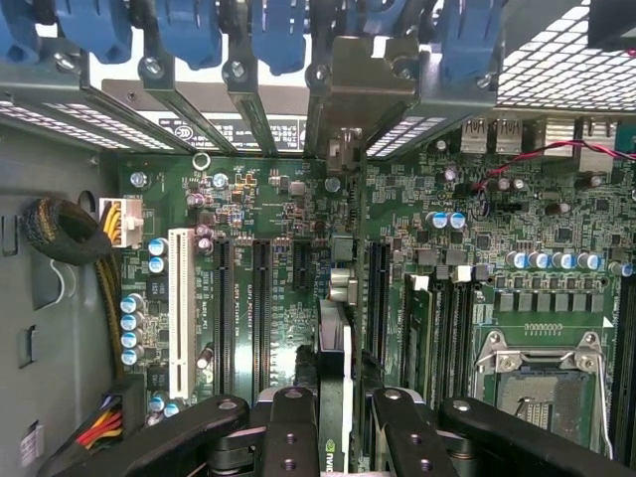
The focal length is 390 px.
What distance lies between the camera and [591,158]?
0.182 metres

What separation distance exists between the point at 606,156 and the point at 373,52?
15.1 cm

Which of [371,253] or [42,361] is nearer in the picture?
[42,361]

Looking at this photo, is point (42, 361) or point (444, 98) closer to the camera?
point (444, 98)

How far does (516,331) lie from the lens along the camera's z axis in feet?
0.711

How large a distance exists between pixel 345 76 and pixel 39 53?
0.071 metres

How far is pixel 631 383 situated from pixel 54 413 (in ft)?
0.972

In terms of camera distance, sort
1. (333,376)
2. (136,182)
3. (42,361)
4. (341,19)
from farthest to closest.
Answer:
(136,182)
(42,361)
(333,376)
(341,19)

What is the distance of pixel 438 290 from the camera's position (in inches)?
8.06

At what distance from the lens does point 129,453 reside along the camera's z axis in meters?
0.078

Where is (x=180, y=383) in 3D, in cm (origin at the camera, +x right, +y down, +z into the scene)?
(-6.9, 7.1, 19.7)

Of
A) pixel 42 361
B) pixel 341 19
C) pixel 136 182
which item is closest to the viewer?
pixel 341 19

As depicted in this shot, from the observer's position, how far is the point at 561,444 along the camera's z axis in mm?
82

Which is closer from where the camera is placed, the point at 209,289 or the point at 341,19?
the point at 341,19

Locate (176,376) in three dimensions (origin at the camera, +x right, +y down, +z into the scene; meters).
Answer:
(-0.071, 0.067, 0.197)

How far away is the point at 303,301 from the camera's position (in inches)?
8.27

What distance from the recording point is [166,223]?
0.203 m

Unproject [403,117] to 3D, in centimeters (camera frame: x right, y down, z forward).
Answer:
(2.5, -3.6, 11.2)

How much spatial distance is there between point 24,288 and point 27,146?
2.08 inches

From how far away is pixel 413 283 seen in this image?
7.71 inches

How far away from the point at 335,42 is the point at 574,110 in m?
0.137

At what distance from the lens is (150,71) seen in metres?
0.093
